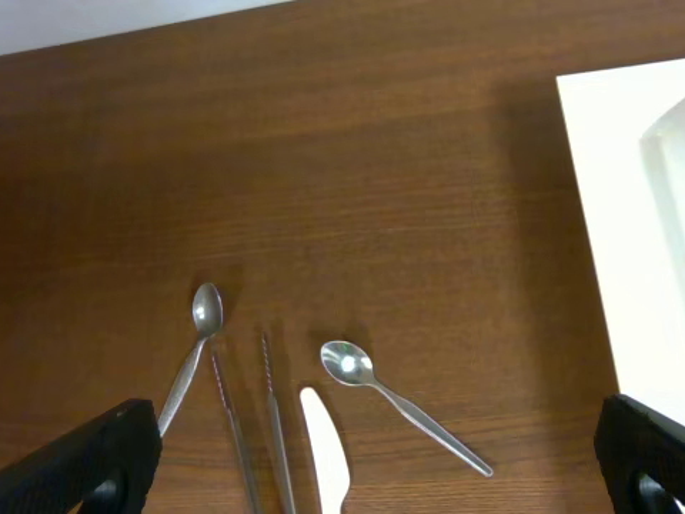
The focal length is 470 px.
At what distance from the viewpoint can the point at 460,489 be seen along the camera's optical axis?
29.7cm

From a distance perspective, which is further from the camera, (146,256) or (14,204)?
(14,204)

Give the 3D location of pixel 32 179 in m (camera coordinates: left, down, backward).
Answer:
(0.295, -0.074, -0.466)

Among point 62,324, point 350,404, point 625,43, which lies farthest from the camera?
point 62,324

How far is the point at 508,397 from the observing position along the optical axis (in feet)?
1.002

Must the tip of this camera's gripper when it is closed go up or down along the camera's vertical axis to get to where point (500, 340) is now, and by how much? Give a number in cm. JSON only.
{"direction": "down", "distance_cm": 2.5}

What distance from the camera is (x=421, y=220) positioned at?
0.357 metres

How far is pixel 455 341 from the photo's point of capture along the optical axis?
325 mm

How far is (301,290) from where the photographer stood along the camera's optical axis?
0.365 meters

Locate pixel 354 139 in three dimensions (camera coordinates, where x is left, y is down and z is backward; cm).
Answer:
(-1.1, -9.9, -39.2)

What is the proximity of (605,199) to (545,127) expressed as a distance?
0.095 m

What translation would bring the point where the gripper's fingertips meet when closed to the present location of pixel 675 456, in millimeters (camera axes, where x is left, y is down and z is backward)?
(-44, -3, 28)

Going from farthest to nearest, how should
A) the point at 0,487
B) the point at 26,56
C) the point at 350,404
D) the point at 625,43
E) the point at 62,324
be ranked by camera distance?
the point at 26,56, the point at 62,324, the point at 625,43, the point at 350,404, the point at 0,487

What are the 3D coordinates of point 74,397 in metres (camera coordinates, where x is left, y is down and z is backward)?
(0.213, 0.113, -0.387)

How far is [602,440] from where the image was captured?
89 mm

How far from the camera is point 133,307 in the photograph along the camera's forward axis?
15.67 inches

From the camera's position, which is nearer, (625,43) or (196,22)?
(625,43)

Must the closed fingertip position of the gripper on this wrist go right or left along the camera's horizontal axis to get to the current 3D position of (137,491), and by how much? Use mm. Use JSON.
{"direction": "left", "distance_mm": 46}

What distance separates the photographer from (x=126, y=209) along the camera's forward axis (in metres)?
0.429

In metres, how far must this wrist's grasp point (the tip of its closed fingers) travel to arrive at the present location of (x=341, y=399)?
0.248

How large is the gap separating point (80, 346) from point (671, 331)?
1.474 ft

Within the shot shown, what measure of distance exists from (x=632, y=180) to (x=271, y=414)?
1.037ft

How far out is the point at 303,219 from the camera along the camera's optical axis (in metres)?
0.382

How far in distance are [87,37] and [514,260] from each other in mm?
484

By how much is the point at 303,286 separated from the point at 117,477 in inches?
11.07

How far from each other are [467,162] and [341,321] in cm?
15.9

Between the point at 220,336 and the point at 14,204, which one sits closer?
the point at 220,336
